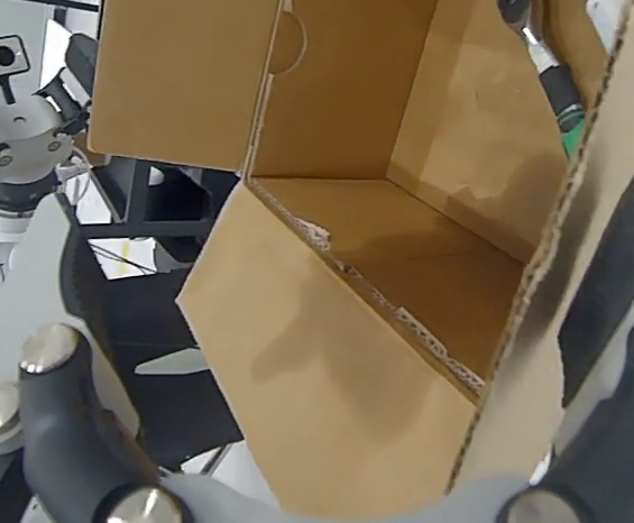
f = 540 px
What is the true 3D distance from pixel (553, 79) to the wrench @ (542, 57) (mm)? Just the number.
19
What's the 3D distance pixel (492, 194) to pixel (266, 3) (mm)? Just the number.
226
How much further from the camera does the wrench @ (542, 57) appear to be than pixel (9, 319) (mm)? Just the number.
260
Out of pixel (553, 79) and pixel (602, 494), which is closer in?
pixel (602, 494)
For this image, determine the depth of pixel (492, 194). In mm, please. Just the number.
421
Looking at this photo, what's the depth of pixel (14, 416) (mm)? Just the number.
85
